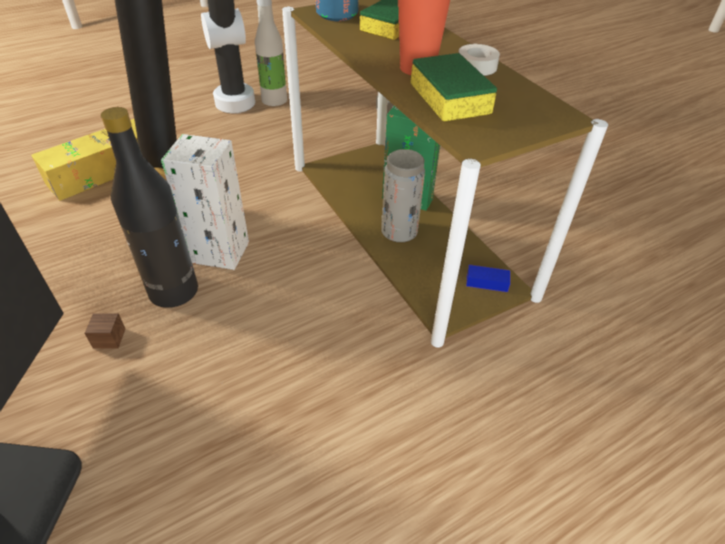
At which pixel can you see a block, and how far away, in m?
(488, 278), 0.833 m

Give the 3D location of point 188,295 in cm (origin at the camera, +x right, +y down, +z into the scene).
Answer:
(-26.4, 3.5, 81.9)

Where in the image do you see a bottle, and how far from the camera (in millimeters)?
[270,57], 1175 millimeters

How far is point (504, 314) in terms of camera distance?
82.1cm

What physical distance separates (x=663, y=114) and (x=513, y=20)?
0.612 metres

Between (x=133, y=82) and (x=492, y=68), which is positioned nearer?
(x=492, y=68)

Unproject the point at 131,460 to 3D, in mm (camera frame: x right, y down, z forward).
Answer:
(-276, 225, 647)

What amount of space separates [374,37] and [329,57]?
0.699 m

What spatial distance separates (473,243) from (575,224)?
205 mm

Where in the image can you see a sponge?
[453,86]

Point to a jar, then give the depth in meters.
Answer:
(402,195), 0.841 meters

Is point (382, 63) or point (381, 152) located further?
point (381, 152)

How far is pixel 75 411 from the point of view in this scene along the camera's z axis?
0.692m

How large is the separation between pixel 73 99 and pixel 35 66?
228 millimetres

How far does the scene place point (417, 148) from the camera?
2.949 feet

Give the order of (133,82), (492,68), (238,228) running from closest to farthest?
(492,68) < (133,82) < (238,228)

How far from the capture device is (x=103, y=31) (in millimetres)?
1537

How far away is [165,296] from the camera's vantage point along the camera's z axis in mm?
799

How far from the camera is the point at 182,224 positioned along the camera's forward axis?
2.708 ft

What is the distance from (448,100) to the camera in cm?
60.7

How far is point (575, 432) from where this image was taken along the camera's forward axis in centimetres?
68.5
